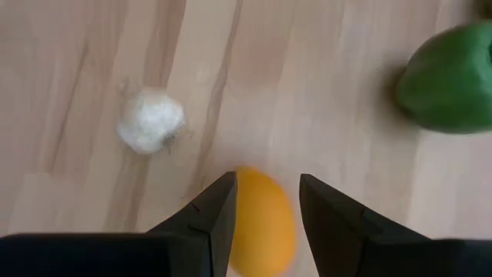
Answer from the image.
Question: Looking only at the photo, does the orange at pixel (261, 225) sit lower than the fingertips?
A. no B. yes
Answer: B

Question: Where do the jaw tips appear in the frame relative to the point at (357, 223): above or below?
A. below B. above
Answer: B

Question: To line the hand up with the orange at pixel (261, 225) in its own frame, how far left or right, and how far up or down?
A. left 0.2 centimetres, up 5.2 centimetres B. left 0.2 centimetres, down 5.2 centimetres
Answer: B

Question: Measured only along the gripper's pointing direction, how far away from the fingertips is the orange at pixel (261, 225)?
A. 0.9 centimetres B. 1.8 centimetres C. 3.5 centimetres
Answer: C

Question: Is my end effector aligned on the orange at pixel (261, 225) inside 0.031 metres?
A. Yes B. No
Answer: B

